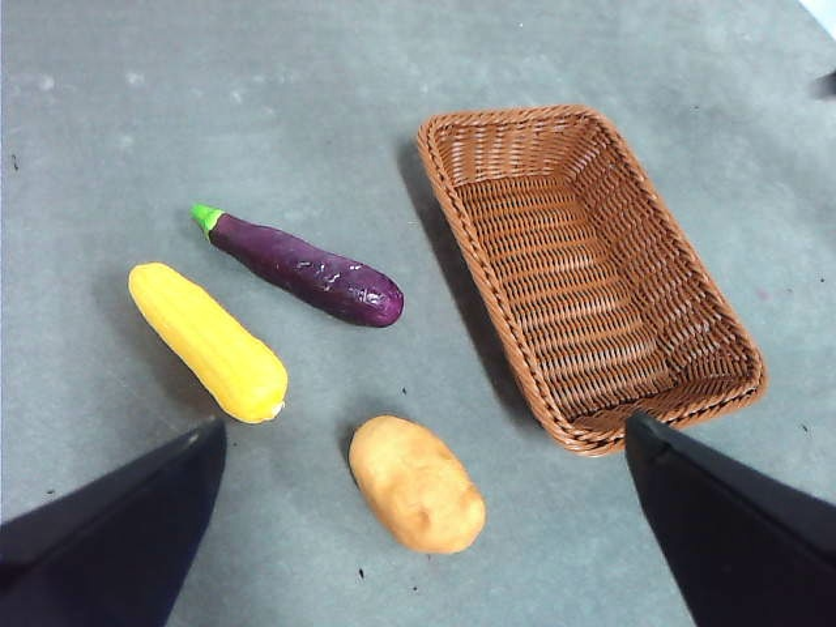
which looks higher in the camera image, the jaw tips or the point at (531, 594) In the camera image, the jaw tips appear higher than the point at (531, 594).
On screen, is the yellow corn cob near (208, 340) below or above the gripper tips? The yellow corn cob near (208, 340) appears above the gripper tips in the image.
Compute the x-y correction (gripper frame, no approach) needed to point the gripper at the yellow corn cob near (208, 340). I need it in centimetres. To line the gripper up with the yellow corn cob near (208, 340) in its own frame, it should move 13.5 cm left and 7.1 cm down.
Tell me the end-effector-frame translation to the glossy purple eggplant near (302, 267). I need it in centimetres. Move the gripper 8.8 cm left, 4.2 cm down and 28.3 cm forward.
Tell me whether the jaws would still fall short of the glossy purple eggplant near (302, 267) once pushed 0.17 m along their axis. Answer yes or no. Yes.
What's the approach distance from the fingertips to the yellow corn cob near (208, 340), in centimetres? About 22.1 cm along the axis.
